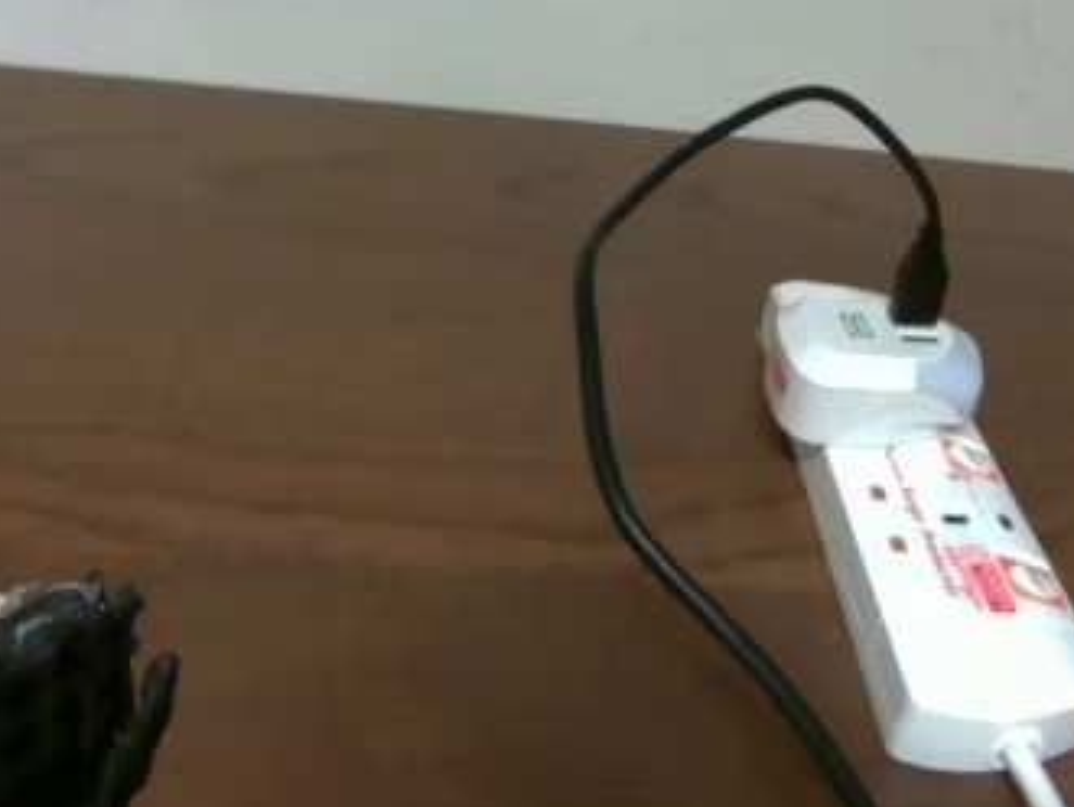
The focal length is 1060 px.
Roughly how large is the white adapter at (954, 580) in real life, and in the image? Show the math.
Actual size ≈ 15.3 cm
Opposite edges: (855, 290), (1020, 770)
Apparent size = sqrt((1020 - 855)^2 + (770 - 290)^2) = 508 px
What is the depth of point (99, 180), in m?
0.479
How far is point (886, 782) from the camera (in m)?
0.266
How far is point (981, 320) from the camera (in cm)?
47.6
